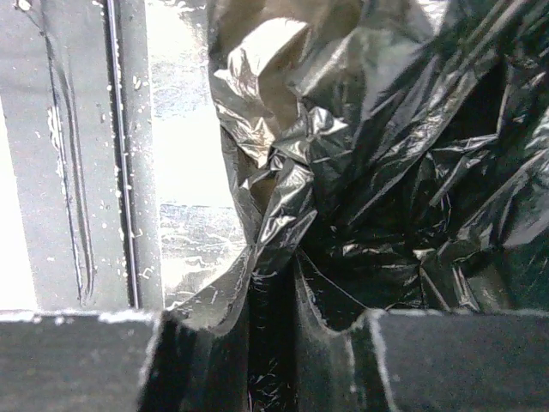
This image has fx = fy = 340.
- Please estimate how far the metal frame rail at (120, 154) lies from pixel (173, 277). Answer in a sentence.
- distance from the metal frame rail at (120, 154) to pixel (173, 277) is roughly 155 millimetres
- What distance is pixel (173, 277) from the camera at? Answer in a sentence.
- The camera sees pixel (173, 277) at a depth of 405 millimetres.
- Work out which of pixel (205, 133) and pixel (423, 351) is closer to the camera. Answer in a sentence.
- Pixel (205, 133) and pixel (423, 351) differ in depth, and the closer of them is pixel (423, 351).
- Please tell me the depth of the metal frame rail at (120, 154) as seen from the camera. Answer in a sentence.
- Along the camera's viewing axis, the metal frame rail at (120, 154) is 371 millimetres out.
